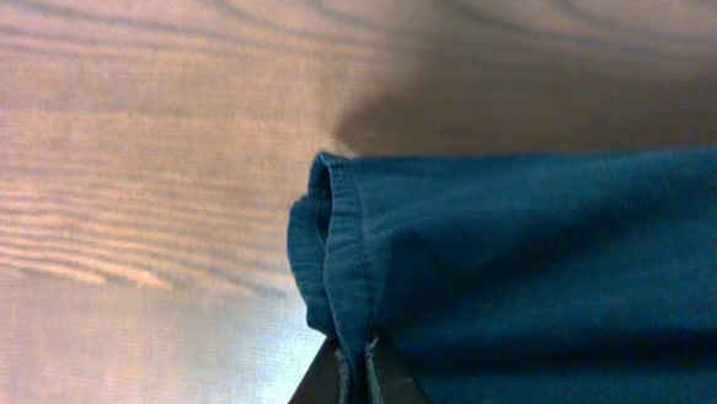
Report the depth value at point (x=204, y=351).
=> Roughly 0.328 meters from the viewpoint.
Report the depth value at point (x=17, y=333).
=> Roughly 0.344 meters from the viewpoint.
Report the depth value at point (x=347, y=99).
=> Roughly 0.318 meters from the viewpoint.
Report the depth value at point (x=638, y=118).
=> Roughly 0.297 meters from the viewpoint.
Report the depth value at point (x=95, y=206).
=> Roughly 0.338 meters from the viewpoint.
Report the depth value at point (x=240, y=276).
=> Roughly 0.325 meters from the viewpoint.
